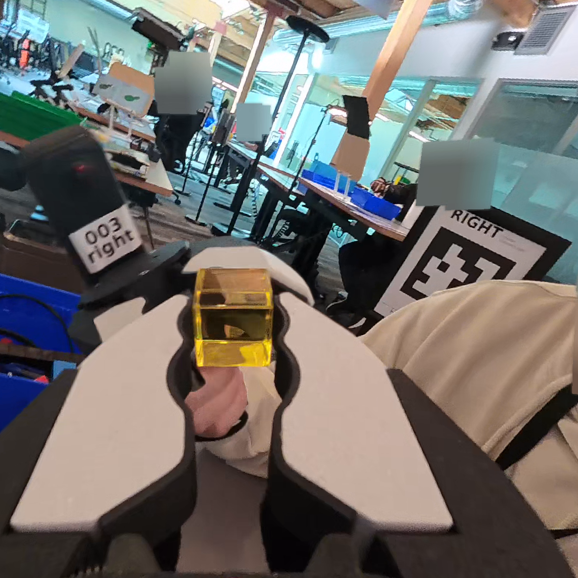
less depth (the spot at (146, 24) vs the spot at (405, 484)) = The spot at (405, 484).
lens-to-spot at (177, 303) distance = 11.5 cm.
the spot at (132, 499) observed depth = 5.9 cm.
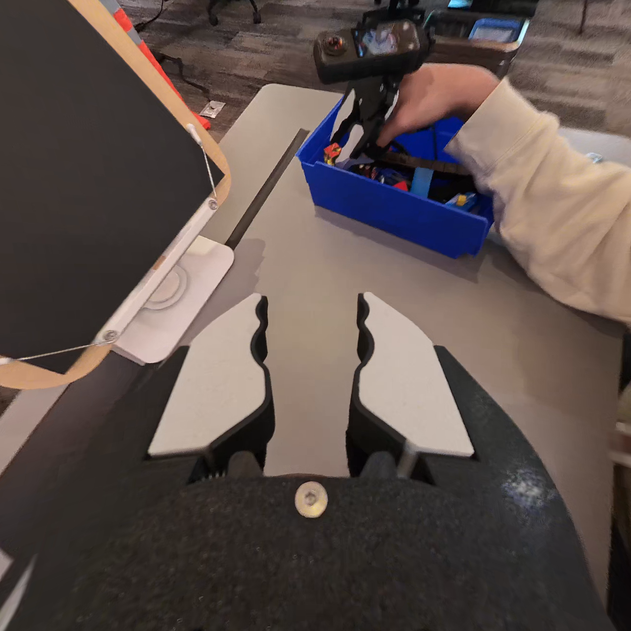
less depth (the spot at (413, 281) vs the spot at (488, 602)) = The spot at (488, 602).
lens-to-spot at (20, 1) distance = 21.7 cm.
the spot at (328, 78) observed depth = 28.9 cm.
